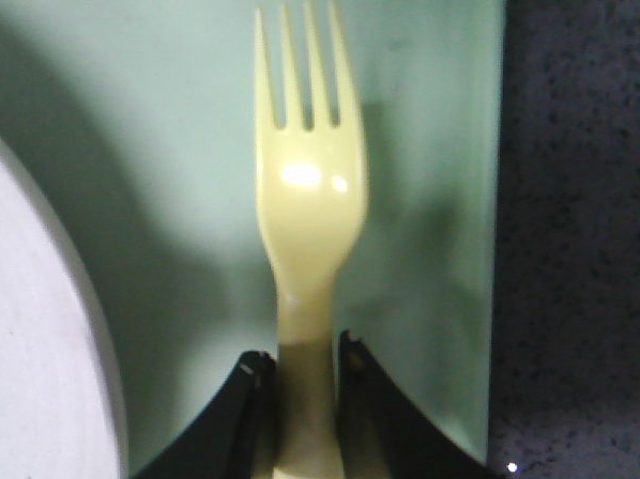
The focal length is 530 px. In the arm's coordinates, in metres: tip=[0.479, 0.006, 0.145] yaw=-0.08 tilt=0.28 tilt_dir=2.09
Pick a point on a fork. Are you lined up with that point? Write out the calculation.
Fork: at (313, 182)
Spot straight below the gripper: (307, 388)
Offset right in the image ≈ 0.002 m
Offset up in the image ≈ 0.044 m
Image right, in the arm's axes = (cos(yaw), sin(yaw)) = (cos(-0.08), sin(-0.08)) = (0.997, -0.080)
Image up, in the arm's axes = (-sin(yaw), cos(yaw)) = (0.080, 0.997)
Move = offset right × image right + offset up × image up = 0.002 × (0.997, -0.080) + 0.044 × (0.080, 0.997) = (0.006, 0.044) m
New position = tip + move = (0.479, 0.006) + (0.006, 0.044) = (0.485, 0.050) m
Distance to move = √(0.006² + 0.044²) = 0.044 m
Lined up (within 0.02 m)? 0.044 ≥ 0.02, so no
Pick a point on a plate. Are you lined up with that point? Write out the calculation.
Plate: at (42, 443)
Spot straight below the gripper: (307, 388)
Offset right in the image ≈ -0.082 m
Offset up in the image ≈ -0.030 m
Image right, in the arm's axes = (cos(yaw), sin(yaw)) = (cos(-0.08), sin(-0.08)) = (0.997, -0.080)
Image up, in the arm's axes = (-sin(yaw), cos(yaw)) = (0.080, 0.997)
Move = offset right × image right + offset up × image up = -0.082 × (0.997, -0.080) + (-0.030) × (0.080, 0.997) = (-0.084, -0.023) m
New position = tip + move = (0.479, 0.006) + (-0.084, -0.023) = (0.395, -0.017) m
Distance to move = √((-0.084)² + (-0.023)²) = 0.087 m
Lined up (within 0.02 m)? 0.087 ≥ 0.02, so no
